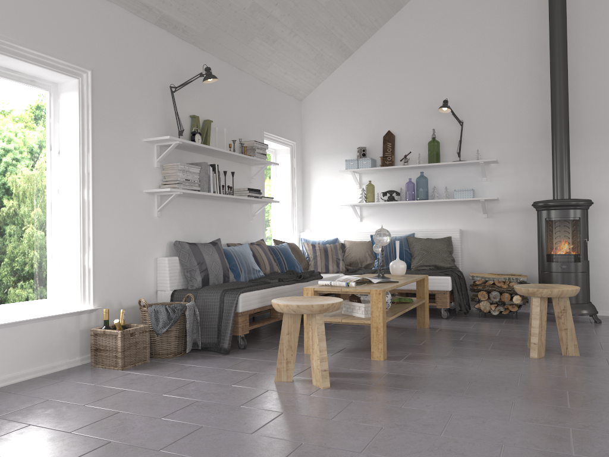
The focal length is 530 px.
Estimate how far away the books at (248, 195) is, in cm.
541.7
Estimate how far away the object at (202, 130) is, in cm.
487.8
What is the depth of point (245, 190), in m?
5.405
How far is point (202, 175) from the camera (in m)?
4.640
